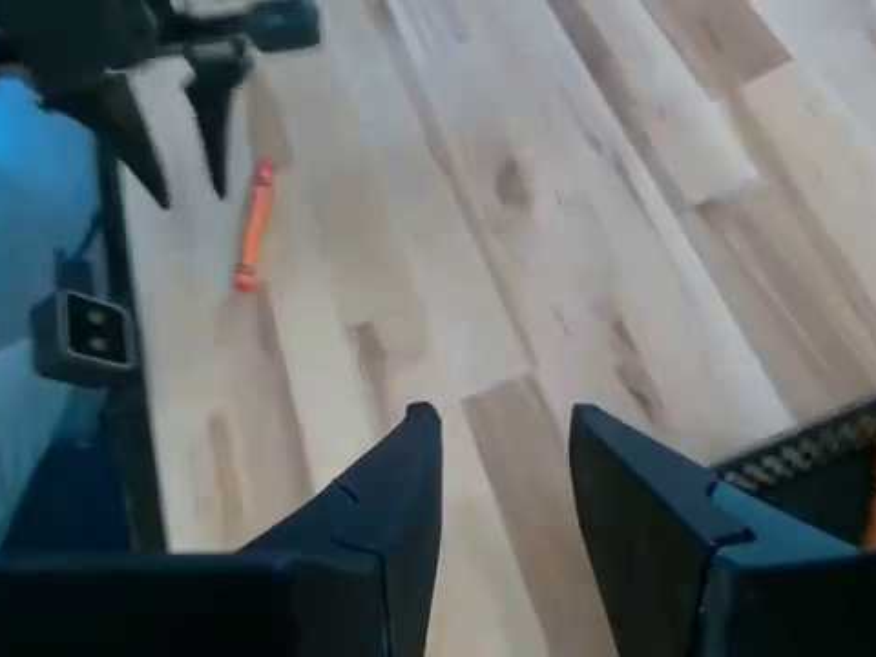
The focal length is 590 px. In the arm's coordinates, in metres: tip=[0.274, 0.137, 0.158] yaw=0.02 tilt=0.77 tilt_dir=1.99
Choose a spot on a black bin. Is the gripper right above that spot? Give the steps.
Black bin: at (816, 490)
Going straight down, the gripper lands at: (622, 490)
Offset right in the image ≈ 0.076 m
Offset up in the image ≈ -0.002 m
Image right, in the arm's axes = (cos(yaw), sin(yaw)) = (cos(0.02), sin(0.02)) = (1.000, 0.020)
Image up, in the arm's axes = (-sin(yaw), cos(yaw)) = (-0.020, 1.000)
Move = offset right · image right + offset up · image up = 0.076 · (1.000, 0.020) + (-0.002) · (-0.020, 1.000) = (0.076, 0.000) m
Goal = tip + move = (0.274, 0.137) + (0.076, 0.000) = (0.350, 0.137) m
Length of the move = √(0.076² + 0.000²) = 0.076 m
Lined up (within 0.02 m)? 0.076 ≥ 0.02, so no
